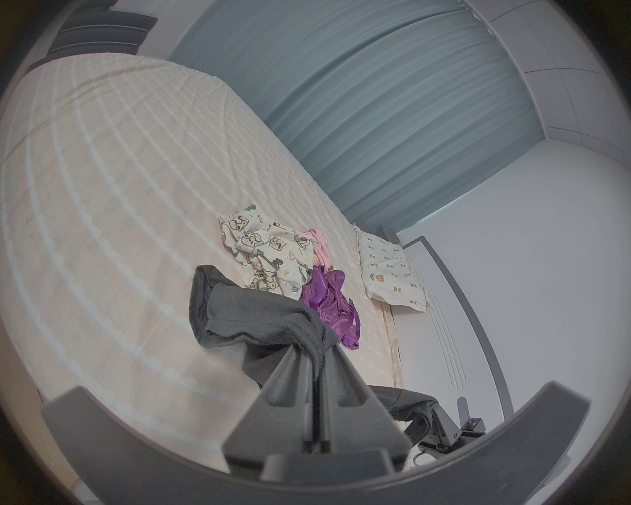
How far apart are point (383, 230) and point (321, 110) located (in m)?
1.24

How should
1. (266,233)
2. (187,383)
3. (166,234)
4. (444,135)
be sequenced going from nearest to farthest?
(187,383)
(166,234)
(266,233)
(444,135)

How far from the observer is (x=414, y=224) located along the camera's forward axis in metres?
1.55

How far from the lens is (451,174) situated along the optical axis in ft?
4.05

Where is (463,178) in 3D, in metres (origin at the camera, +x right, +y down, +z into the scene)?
(1.415, -0.711, 1.223)

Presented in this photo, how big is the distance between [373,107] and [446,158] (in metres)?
0.79

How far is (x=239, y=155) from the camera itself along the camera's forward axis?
0.56 metres

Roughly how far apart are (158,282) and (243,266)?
170 millimetres

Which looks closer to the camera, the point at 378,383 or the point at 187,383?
the point at 187,383

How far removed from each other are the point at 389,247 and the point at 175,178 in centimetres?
130.2

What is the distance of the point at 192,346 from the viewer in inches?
7.98

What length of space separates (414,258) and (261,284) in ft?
3.94

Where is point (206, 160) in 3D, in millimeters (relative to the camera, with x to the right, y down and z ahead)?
(-315, -267, 408)

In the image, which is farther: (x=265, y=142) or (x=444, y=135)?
(x=444, y=135)

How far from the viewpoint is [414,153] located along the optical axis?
4.006ft

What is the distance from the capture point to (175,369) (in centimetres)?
16.5

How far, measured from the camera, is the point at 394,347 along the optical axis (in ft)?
2.53

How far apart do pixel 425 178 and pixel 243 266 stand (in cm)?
168.0

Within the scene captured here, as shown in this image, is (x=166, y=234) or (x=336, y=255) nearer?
(x=166, y=234)

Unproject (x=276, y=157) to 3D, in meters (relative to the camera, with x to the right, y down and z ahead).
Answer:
(-0.209, -0.515, 0.846)

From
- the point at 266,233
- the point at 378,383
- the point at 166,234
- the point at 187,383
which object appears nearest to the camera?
the point at 187,383

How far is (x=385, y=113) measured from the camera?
1.10 meters

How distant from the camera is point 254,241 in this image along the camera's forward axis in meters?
0.35
